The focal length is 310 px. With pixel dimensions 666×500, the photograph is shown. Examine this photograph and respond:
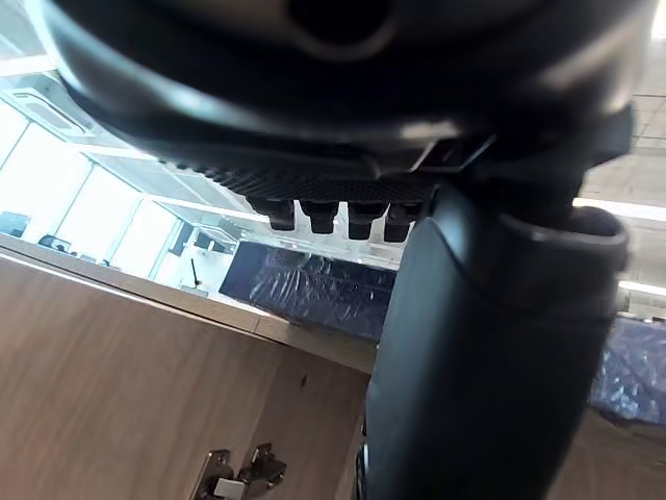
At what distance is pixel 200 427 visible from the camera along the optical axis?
0.208 m

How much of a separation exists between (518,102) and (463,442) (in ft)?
0.176

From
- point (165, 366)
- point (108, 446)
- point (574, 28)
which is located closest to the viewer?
point (574, 28)

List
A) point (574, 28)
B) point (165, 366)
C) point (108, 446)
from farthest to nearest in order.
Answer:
point (165, 366), point (108, 446), point (574, 28)

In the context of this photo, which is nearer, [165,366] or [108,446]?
[108,446]

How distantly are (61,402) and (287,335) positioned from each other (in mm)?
152

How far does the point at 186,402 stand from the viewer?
19.9cm

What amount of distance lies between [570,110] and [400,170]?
0.083 feet

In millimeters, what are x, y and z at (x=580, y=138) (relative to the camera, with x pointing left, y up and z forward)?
(-35, 19, 46)

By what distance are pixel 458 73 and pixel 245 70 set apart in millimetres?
29

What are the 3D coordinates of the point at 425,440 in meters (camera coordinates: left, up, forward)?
(-0.014, -0.031, 0.055)

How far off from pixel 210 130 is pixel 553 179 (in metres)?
0.055

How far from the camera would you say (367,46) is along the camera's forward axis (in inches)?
1.58

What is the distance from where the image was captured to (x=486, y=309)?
0.048 metres

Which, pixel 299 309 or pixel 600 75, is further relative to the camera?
pixel 299 309

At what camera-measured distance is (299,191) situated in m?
0.084

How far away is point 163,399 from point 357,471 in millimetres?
152

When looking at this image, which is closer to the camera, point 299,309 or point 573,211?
point 573,211

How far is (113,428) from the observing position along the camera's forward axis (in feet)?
0.530

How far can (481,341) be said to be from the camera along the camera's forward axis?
0.049m

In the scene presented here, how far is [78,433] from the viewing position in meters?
0.148

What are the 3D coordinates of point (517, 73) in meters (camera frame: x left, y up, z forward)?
(-0.023, 0.025, 0.040)

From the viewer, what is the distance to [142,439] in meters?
0.174
